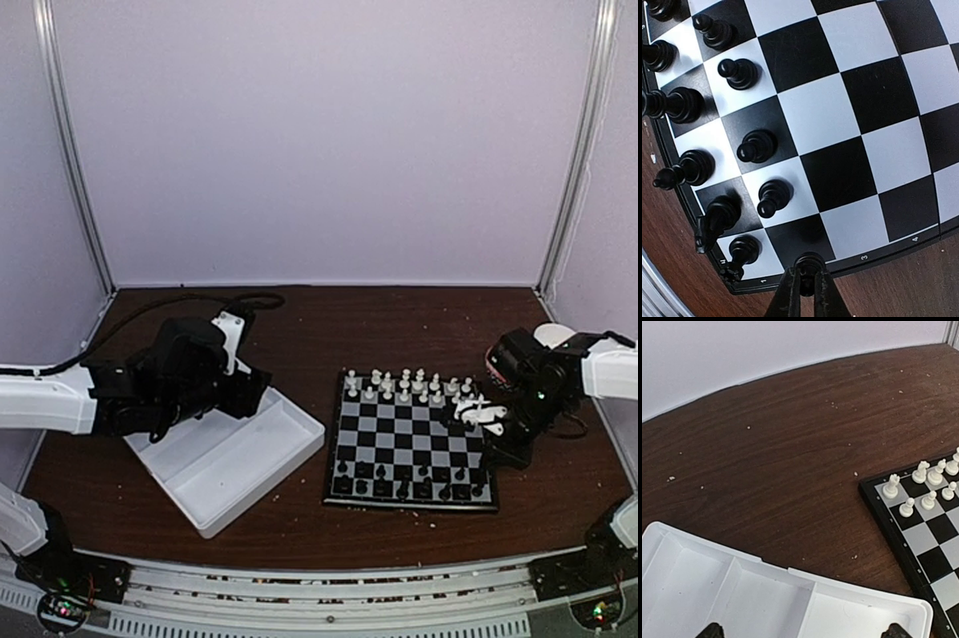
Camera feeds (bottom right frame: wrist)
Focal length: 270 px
> Say the depth of the spot at pixel 943,456. Report lengths in cm. Answer in a sentence.
The range from the camera to the spot at pixel 943,456 is 36.0 centimeters.
> Tell me the distance between the camera and the spot at pixel 927,372. Report lengths in cm. Answer in a sentence.
The spot at pixel 927,372 is at a depth of 51.4 centimeters.
> Depth to the spot at pixel 653,527, please. Report lengths in cm. Answer in a sentence.
The spot at pixel 653,527 appears at a camera distance of 26.0 centimeters.
> closest to cam between the spot at pixel 868,567 and the spot at pixel 715,417? Answer in a sentence.
Between the spot at pixel 868,567 and the spot at pixel 715,417, the lens is nearest to the spot at pixel 868,567.
> In this picture, how far from the camera is the spot at pixel 903,334 (cm)? Answer in a sentence.
From the lens, the spot at pixel 903,334 is about 60.2 centimeters away.
> i need the depth for the spot at pixel 853,334
Report lengths in cm. Answer in a sentence.
Measured from the camera, the spot at pixel 853,334 is 54.5 centimeters away.
